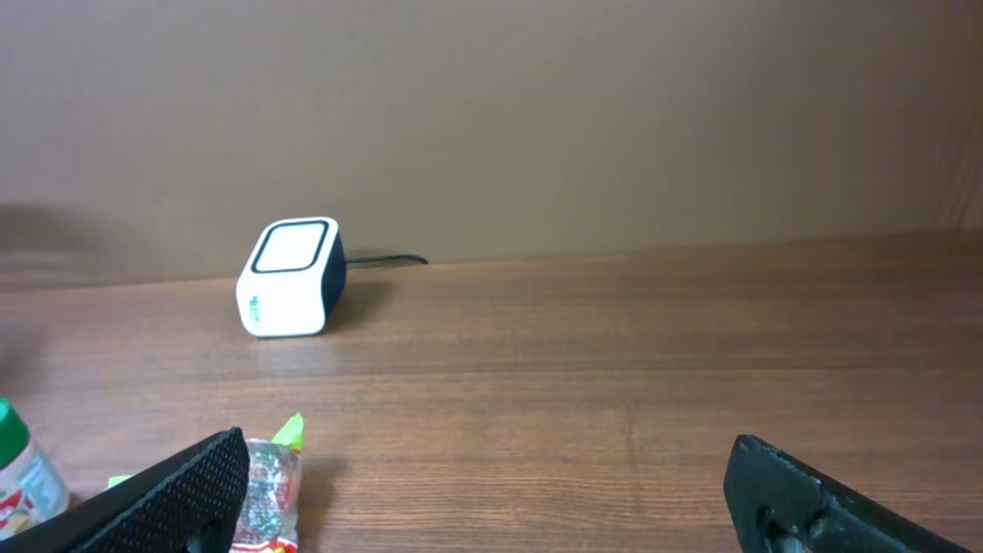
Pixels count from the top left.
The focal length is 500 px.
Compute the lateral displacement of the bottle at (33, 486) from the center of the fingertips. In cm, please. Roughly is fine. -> Left 28 centimeters
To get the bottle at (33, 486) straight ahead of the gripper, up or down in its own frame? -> Down
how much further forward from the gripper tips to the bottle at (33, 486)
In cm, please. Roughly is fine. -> Around 15 centimeters
